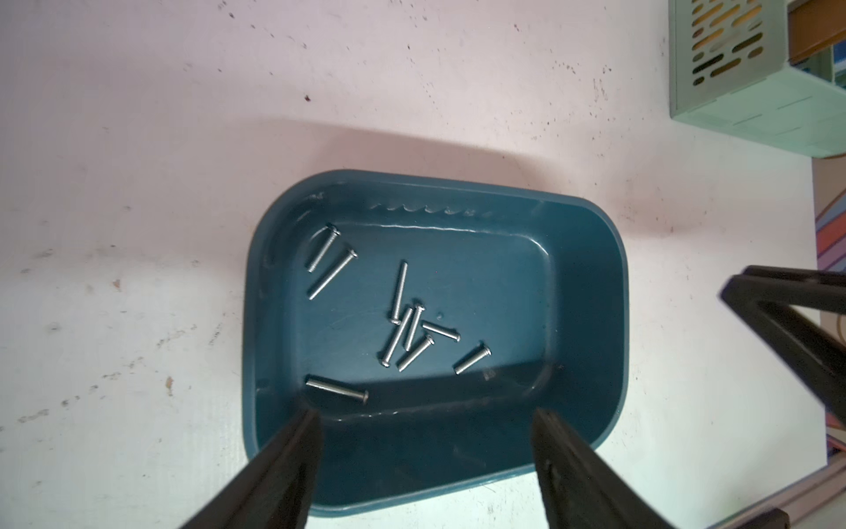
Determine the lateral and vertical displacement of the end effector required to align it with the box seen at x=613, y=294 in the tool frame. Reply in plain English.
The sideways and vertical offset from the gripper's axis to the box seen at x=613, y=294 is 14.2 centimeters to the right and 3.3 centimeters down.
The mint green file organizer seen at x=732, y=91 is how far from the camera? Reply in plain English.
Relative to the camera, the mint green file organizer sits at a depth of 28.5 centimeters.
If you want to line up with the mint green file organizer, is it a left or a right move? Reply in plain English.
From the hand's current position, the mint green file organizer is to the right.
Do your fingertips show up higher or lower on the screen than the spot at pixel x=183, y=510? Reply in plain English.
The fingertips are higher in the frame.
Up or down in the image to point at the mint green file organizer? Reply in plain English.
For the fingers to point right at the mint green file organizer, the wrist-cam view says move up.
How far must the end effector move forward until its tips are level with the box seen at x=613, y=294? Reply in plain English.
Projected onto the approach axis, the distance from the fingertips to the box comes to 12.4 centimeters.
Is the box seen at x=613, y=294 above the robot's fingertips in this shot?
Yes.
